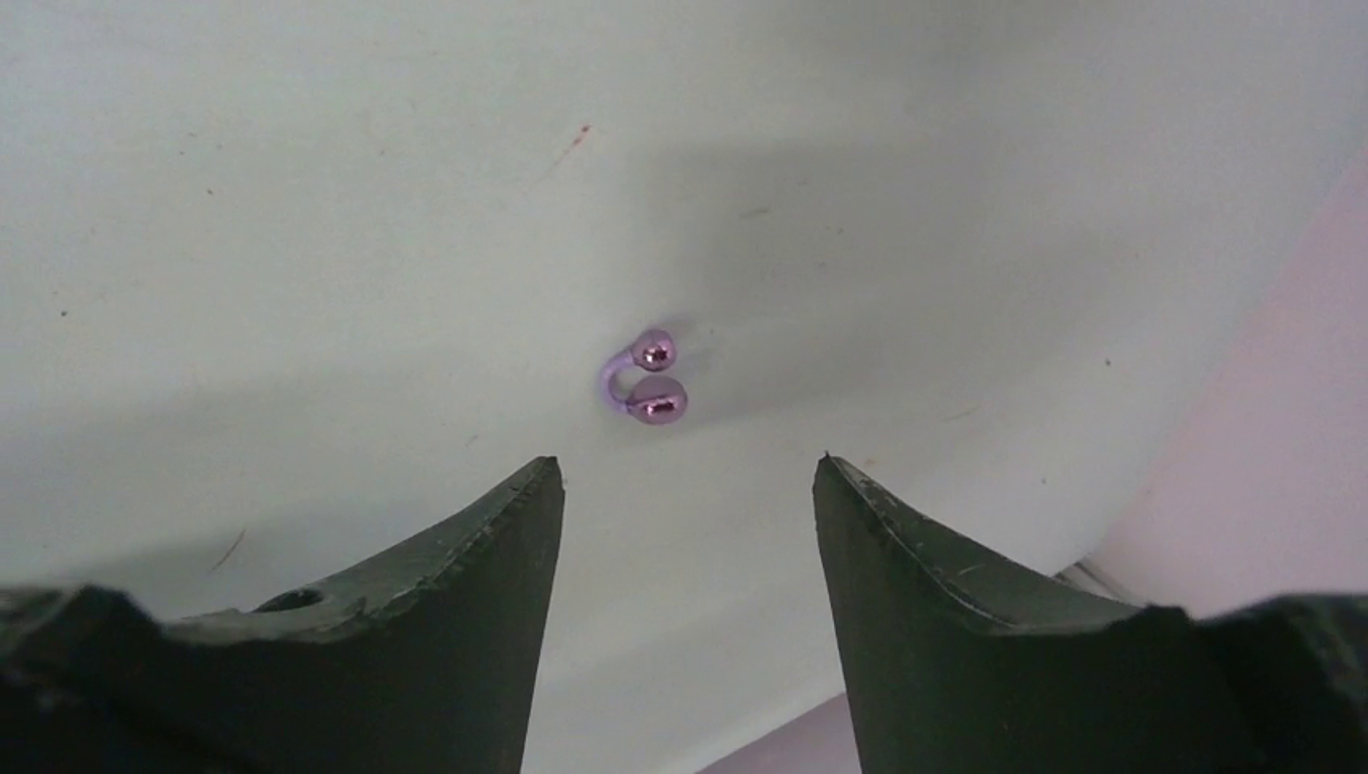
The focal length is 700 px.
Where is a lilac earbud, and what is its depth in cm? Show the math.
Position in the image: (657, 399)
Opposite edges: (632, 344), (649, 423)
Span in pixels = √((649 - 632)² + (423 - 344)²) = 81 px
Physical span ≈ 2.5 cm
Depth = focal length × physical span / span in pixels = 700 × 2.5 / 81 = 21.6 cm
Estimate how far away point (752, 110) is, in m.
0.189
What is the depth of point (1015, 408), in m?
0.379
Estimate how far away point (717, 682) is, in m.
0.373
